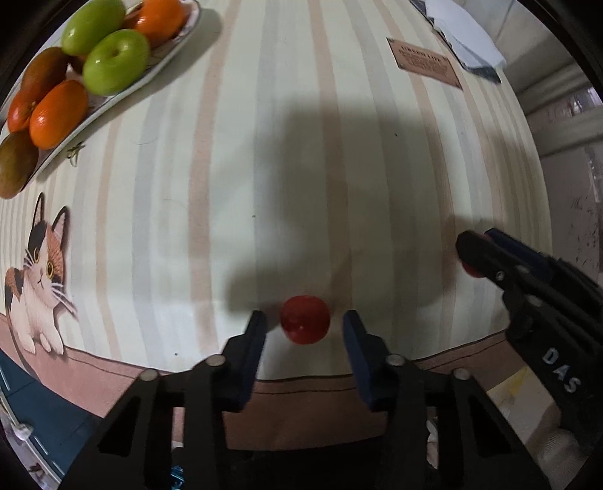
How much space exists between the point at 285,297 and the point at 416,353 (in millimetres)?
104

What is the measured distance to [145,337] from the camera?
0.128m

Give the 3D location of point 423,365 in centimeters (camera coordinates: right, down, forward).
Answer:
(9.0, 8.2, 14.3)

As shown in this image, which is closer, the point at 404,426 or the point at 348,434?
the point at 404,426

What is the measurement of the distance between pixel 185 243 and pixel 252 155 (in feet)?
0.223

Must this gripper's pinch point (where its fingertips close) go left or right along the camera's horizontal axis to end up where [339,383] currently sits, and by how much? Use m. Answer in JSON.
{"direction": "right", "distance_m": 0.025}

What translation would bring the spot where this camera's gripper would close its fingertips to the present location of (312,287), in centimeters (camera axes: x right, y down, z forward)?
(0.5, -1.6, 0.6)

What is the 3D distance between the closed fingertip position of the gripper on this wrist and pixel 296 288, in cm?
1.7

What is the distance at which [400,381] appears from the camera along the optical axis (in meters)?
0.067

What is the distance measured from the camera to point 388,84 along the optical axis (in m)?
0.136

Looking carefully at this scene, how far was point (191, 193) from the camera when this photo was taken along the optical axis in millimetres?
129

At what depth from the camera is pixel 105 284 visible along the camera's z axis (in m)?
0.125

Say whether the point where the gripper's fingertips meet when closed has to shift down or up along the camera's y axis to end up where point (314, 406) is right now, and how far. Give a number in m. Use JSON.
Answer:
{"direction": "down", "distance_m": 0.072}

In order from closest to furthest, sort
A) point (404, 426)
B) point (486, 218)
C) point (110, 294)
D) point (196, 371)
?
point (404, 426), point (196, 371), point (110, 294), point (486, 218)

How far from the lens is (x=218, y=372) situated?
2.88 inches

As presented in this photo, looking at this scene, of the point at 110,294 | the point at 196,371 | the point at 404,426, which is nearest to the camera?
the point at 404,426

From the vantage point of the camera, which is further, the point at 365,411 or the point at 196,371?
the point at 365,411

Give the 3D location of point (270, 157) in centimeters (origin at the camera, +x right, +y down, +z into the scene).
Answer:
(-2.0, -6.0, 13.2)

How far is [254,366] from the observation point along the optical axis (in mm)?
89

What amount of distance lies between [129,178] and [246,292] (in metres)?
0.120

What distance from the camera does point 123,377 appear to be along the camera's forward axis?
0.126 m

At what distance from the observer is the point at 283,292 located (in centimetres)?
13.5

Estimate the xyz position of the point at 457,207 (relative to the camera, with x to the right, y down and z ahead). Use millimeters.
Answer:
(116, -36, 143)

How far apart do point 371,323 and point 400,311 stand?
0.022 m

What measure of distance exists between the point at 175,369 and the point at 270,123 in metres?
0.180

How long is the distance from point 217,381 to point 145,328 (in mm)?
97

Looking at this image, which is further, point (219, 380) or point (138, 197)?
point (138, 197)
